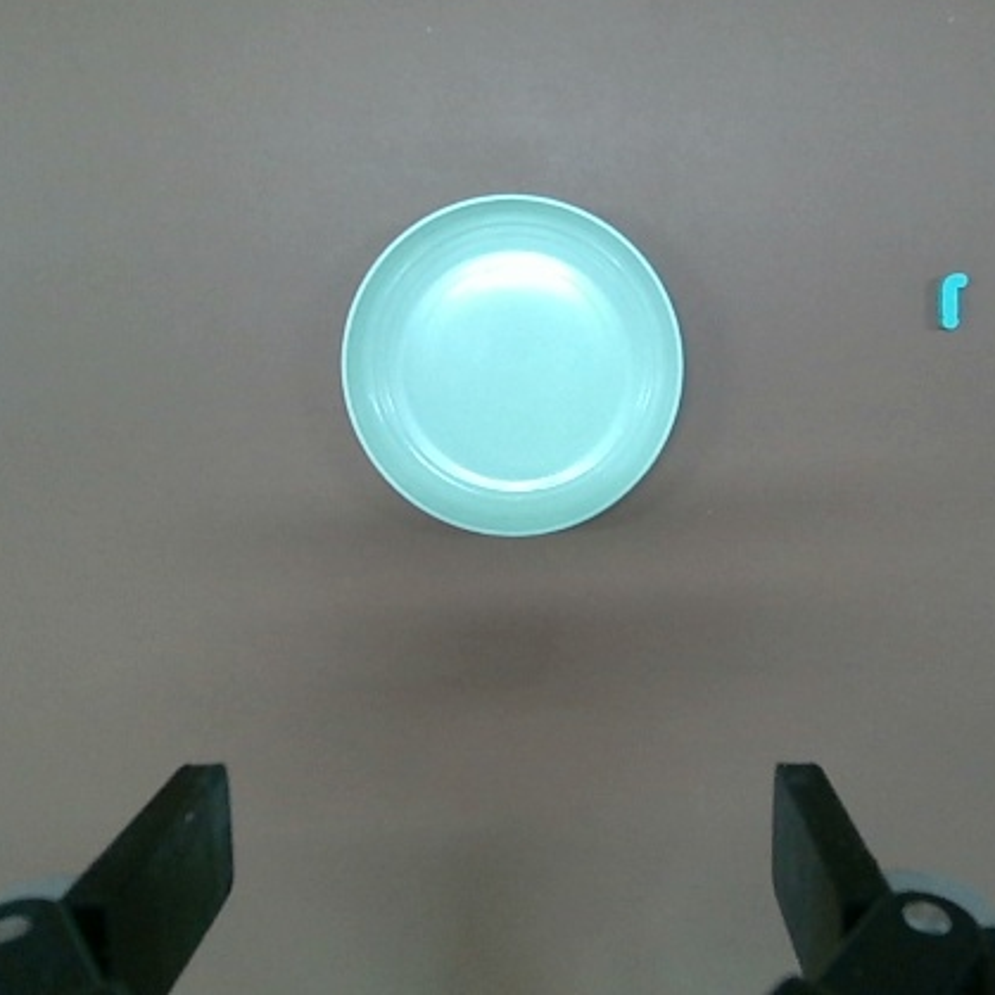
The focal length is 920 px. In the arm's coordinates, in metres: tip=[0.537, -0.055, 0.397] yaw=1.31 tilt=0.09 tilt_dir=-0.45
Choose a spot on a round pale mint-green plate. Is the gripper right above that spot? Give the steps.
Round pale mint-green plate: pixel (511, 364)
Spot straight below the gripper: (556, 424)
Gap right in the image ≈ -0.026 m
Gap up in the image ≈ 0.036 m
Image right, in the arm's axes = (cos(yaw), sin(yaw)) = (cos(1.31), sin(1.31)) = (0.258, 0.966)
Image up, in the arm's axes = (-sin(yaw), cos(yaw)) = (-0.966, 0.258)
Move = gap right × image right + gap up × image up = -0.026 × (0.258, 0.966) + 0.036 × (-0.966, 0.258) = (-0.041, -0.016) m
Target = tip + move = (0.537, -0.055) + (-0.041, -0.016) = (0.496, -0.071) m
Length of the move = √((-0.041)² + (-0.016)²) = 0.044 m
Lined up (within 0.02 m)? 0.044 ≥ 0.02, so no
